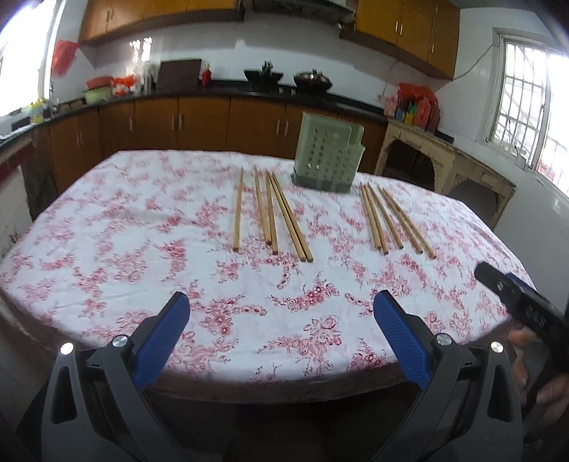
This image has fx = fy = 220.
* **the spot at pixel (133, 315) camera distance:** 16.5 cm
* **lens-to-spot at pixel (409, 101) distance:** 169.0 cm
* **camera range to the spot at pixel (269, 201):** 37.3 cm
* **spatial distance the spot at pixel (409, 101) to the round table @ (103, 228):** 246.4 cm
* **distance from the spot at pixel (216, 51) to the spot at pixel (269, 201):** 200.2 cm
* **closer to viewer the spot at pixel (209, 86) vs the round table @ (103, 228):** the round table @ (103, 228)
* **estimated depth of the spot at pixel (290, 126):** 145.6 cm
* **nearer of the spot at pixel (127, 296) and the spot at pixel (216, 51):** the spot at pixel (127, 296)
